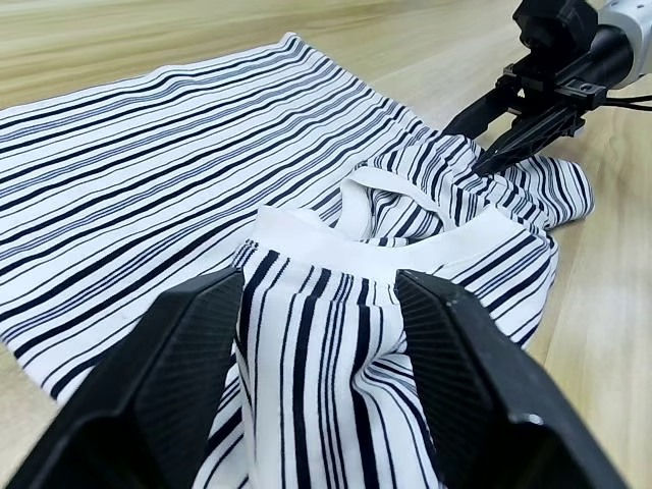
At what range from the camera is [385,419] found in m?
0.111

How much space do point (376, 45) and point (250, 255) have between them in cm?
35.4

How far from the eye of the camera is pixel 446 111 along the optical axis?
1.048 feet

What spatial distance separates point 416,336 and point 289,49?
0.329 m

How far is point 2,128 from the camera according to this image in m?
0.169

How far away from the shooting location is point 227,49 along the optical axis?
28.0 centimetres

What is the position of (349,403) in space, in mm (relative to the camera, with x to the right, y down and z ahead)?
(8, 51, 111)

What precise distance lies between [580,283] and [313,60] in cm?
30.2

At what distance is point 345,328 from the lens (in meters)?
0.125

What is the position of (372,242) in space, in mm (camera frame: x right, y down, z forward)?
(25, -11, 177)

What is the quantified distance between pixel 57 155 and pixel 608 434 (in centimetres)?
33.0

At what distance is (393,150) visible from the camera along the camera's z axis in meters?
0.242

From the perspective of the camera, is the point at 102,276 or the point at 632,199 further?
the point at 632,199

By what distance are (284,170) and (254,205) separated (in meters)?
0.040

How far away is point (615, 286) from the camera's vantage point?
225 millimetres

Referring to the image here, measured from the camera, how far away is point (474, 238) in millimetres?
197

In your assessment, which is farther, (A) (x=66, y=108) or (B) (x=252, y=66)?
(B) (x=252, y=66)

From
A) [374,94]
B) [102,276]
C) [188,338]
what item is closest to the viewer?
[188,338]

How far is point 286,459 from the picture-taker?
0.333 feet

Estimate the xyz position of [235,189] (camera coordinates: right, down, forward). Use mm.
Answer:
(-56, -43, 186)

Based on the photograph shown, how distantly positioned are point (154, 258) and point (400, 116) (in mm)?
239

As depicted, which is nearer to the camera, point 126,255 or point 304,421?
point 304,421

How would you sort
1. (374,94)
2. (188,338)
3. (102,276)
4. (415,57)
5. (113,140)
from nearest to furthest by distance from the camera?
1. (188,338)
2. (102,276)
3. (113,140)
4. (374,94)
5. (415,57)
